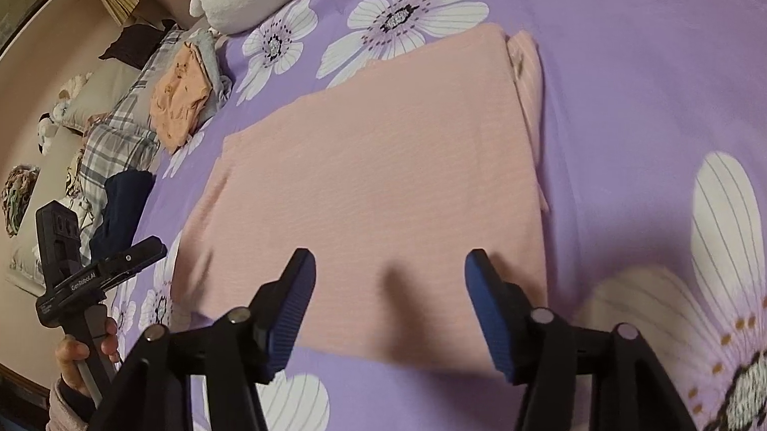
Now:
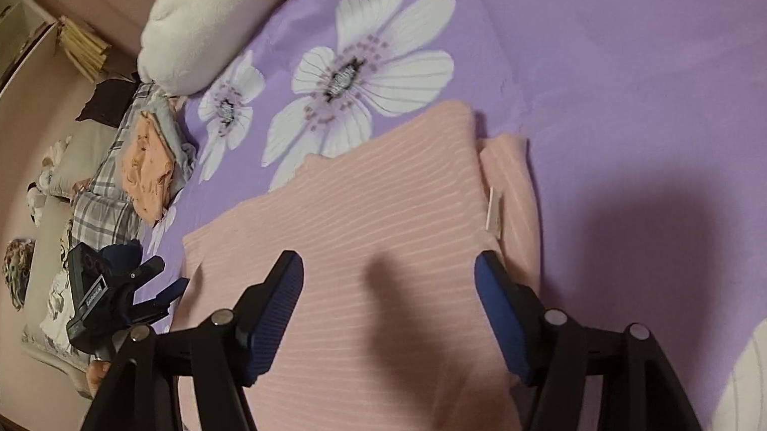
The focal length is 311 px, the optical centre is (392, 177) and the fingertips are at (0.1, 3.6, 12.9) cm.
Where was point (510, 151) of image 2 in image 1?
[530, 45]
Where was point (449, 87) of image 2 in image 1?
[486, 21]
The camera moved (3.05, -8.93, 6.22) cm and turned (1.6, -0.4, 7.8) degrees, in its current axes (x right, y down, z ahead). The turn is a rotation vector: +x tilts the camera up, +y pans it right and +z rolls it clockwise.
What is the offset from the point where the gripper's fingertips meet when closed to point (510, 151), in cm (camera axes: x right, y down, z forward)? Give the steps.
Match in image 1: (530, 45)
Lens distortion: too large to triangulate
Depth by eye ≈ 12.6 cm
Right of the camera ≈ 5.0 cm
Down from the camera ≈ -1.1 cm
From the fingertips = (right, down, depth) − fingertips = (5.0, -1.1, 12.6) − (0.1, 3.6, 12.9) = (4.9, -4.7, -0.3) cm
Between the fingers? no
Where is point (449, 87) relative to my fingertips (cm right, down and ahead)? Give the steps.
Match in image 1: (486, 21)
Lens distortion: too large to triangulate
Depth by eye ≈ 19.2 cm
Right of the camera ≈ 3.7 cm
Down from the camera ≈ -5.9 cm
From the fingertips = (right, down, depth) − fingertips = (3.7, -5.9, 19.2) − (0.1, 3.6, 12.9) = (3.6, -9.5, 6.3) cm
Between the fingers? no
